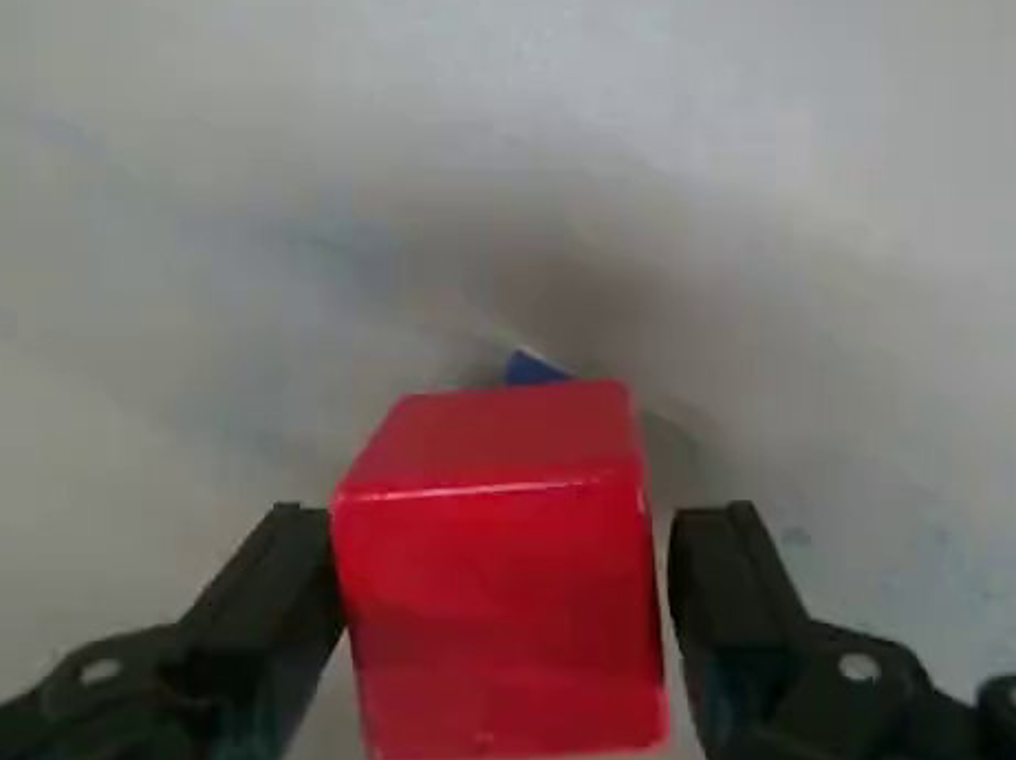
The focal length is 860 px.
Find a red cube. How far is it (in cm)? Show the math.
Pixel: (492, 527)
Endpoints: (342, 589), (654, 561)
Apparent span = sqrt((654 - 342)**2 + (589 - 561)**2) = 313 px
Physical span ~ 4.5 cm
Distance = focal length * physical span / apparent span = 860 * 4.5 / 313 = 12.4 cm
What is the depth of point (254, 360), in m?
0.234
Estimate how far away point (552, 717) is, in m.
0.126
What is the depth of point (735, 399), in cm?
23.3
